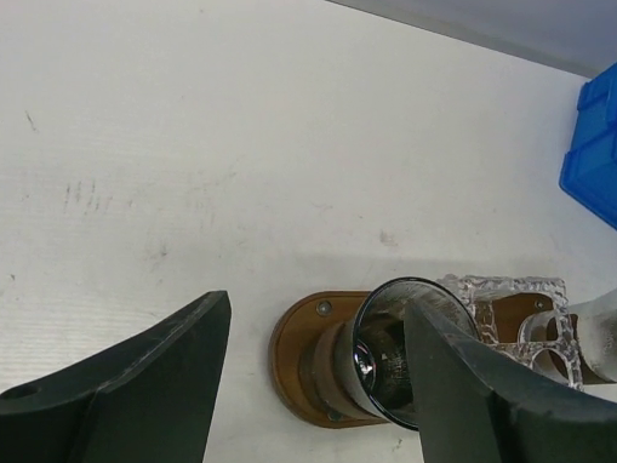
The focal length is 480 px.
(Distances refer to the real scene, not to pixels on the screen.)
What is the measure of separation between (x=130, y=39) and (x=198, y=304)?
34.3 cm

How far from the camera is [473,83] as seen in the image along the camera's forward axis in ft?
1.78

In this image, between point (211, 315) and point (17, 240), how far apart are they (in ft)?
0.84

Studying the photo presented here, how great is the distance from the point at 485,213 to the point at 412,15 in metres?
0.26

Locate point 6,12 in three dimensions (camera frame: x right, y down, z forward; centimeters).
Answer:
(-22.7, -16.5, 37.4)

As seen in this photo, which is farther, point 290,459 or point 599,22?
point 599,22

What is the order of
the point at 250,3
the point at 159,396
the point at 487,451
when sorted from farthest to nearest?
the point at 250,3
the point at 159,396
the point at 487,451

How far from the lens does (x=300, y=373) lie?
33.1cm

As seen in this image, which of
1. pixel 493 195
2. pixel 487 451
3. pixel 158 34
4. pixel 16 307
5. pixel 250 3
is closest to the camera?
pixel 487 451

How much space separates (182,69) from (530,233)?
38.1 cm

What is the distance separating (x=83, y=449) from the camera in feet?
0.22

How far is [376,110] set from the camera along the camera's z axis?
477mm

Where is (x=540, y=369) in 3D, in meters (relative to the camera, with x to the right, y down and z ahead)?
(0.159, 0.094, 0.314)

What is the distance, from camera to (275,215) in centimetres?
39.9

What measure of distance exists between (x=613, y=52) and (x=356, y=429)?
0.64m

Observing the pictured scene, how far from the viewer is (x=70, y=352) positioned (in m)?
0.31

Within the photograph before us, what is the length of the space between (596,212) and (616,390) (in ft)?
0.67

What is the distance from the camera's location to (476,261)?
0.46m

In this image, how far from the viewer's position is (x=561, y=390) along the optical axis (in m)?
0.07

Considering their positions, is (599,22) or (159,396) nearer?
(159,396)

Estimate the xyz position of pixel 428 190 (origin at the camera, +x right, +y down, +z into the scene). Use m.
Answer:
(0.119, -0.040, 0.468)

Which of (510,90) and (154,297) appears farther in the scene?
(510,90)

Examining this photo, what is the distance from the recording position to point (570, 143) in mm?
576
